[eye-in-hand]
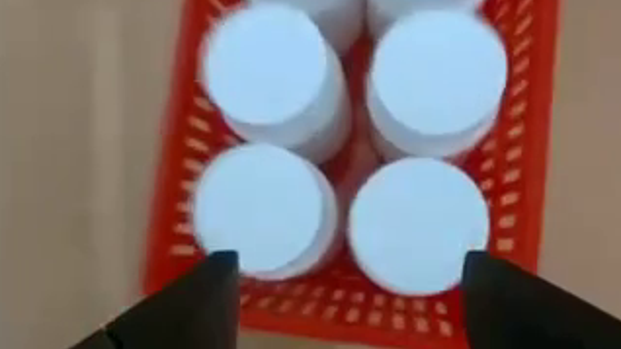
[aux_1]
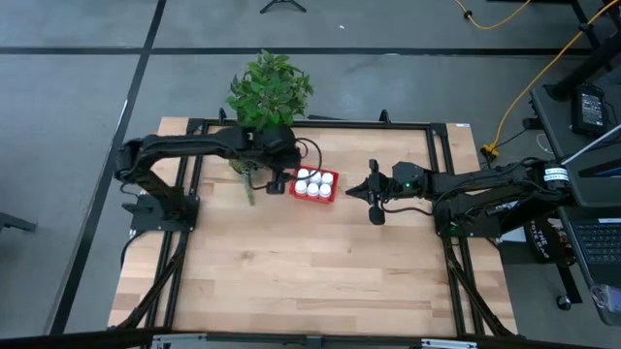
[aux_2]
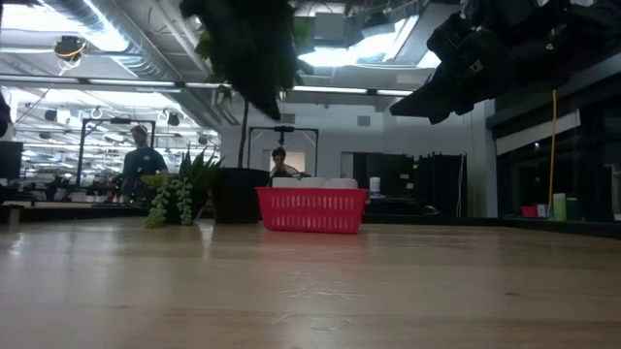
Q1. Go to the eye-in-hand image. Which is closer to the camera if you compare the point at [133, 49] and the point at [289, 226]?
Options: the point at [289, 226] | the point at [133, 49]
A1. the point at [289, 226]

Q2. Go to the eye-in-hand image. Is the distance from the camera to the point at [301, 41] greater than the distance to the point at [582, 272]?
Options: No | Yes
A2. No

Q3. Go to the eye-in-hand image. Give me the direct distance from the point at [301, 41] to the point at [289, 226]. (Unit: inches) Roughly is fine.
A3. 2 inches

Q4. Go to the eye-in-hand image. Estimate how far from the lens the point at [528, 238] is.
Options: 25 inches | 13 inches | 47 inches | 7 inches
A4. 7 inches

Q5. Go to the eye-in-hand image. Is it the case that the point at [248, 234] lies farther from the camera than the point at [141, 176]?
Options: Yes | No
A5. No

